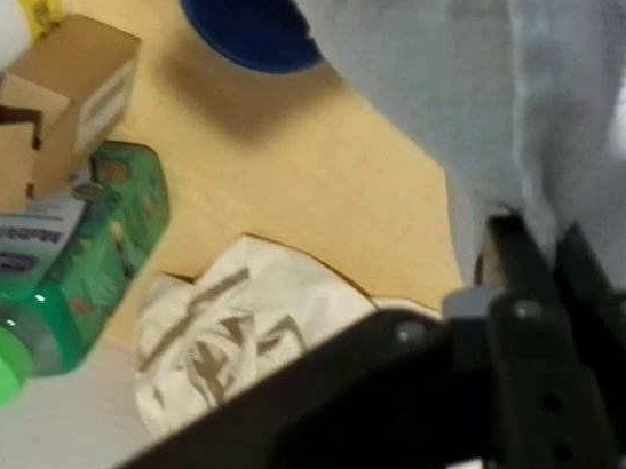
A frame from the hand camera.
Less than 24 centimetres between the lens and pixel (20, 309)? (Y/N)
N
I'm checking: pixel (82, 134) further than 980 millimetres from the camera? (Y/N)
N
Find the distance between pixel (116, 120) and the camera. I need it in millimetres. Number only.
591
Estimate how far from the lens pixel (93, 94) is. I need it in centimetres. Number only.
52.1
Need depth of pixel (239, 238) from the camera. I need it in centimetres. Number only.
65.1
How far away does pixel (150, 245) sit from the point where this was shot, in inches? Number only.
24.3
